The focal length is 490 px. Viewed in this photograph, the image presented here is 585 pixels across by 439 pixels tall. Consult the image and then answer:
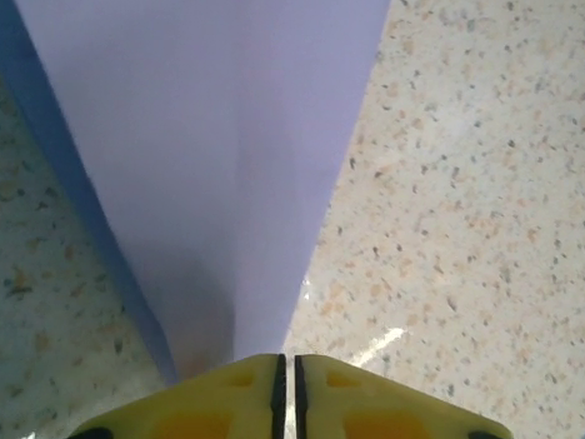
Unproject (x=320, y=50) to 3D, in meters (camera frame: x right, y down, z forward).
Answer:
(0.006, -0.036, 0.102)

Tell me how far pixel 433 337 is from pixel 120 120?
0.364 feet

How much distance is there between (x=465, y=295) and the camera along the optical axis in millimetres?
153

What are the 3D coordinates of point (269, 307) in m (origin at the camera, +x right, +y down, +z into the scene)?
(-0.005, 0.020, 0.110)

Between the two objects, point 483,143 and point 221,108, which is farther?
point 483,143

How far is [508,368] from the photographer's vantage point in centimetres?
17.4

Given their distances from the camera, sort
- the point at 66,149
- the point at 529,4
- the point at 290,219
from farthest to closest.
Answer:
the point at 529,4 → the point at 290,219 → the point at 66,149

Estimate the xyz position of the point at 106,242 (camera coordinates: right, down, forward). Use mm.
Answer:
(-35, 4, 91)

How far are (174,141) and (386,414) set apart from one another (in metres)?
0.057

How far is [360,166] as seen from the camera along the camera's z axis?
121 millimetres

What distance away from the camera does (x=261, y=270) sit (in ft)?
0.341

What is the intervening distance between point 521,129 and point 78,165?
0.429 ft

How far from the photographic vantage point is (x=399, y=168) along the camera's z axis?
128 millimetres

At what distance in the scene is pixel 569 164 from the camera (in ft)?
0.559

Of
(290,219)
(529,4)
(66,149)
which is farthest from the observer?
(529,4)

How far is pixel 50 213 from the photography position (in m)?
0.086

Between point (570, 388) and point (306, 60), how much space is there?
180 mm

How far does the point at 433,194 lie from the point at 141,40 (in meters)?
0.089

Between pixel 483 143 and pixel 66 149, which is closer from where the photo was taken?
pixel 66 149

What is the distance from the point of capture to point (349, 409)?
7.0 cm

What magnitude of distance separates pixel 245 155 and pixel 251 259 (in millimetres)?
22

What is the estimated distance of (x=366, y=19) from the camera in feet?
0.361
